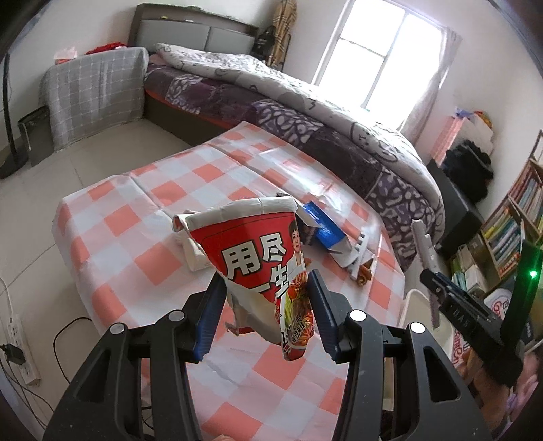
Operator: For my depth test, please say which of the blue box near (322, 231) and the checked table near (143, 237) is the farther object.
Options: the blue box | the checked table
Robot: the blue box
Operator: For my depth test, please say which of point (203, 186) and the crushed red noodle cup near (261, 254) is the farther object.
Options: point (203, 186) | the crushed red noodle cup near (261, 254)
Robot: point (203, 186)
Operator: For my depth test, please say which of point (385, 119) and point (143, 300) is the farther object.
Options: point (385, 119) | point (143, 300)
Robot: point (385, 119)
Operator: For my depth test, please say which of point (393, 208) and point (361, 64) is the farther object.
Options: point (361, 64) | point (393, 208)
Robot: point (361, 64)
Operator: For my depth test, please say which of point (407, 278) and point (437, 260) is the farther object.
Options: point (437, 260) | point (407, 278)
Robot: point (437, 260)
